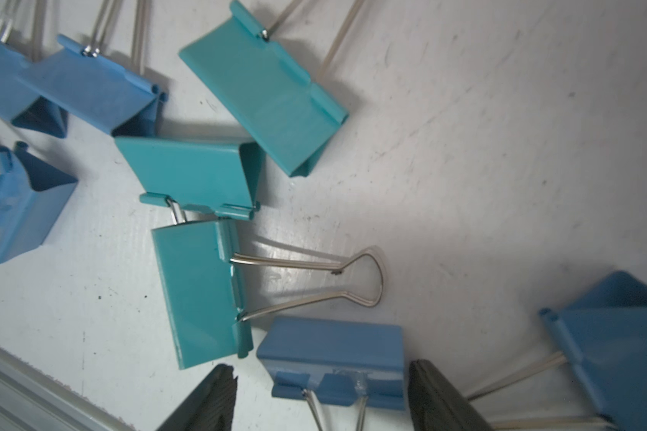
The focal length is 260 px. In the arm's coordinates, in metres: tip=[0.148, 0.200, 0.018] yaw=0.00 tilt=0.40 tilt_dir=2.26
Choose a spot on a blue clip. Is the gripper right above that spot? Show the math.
Blue clip: pixel (333, 348)
Going straight down, the gripper lands at: (311, 370)
Error right in the image ≈ 0.009 m
Error up in the image ≈ 0.014 m
Image right, in the arm's axes = (cos(yaw), sin(yaw)) = (cos(0.00), sin(0.00)) = (1.000, 0.000)
Image up, in the arm's axes = (-sin(yaw), cos(yaw)) = (0.000, 1.000)
Move = error right × image right + error up × image up = 0.009 × (1.000, 0.000) + 0.014 × (0.000, 1.000) = (0.009, 0.014) m
New position = tip + move = (0.148, 0.200) + (0.009, 0.014) = (0.157, 0.214) m
Distance to move = √(0.009² + 0.014²) = 0.017 m
Lined up (within 0.02 m)? 0.017 < 0.02, so yes
